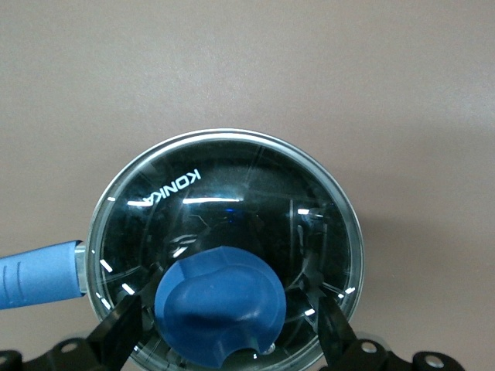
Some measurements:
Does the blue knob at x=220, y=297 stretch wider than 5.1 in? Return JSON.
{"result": false}

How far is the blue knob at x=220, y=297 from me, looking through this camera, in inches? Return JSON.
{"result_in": 5.4}

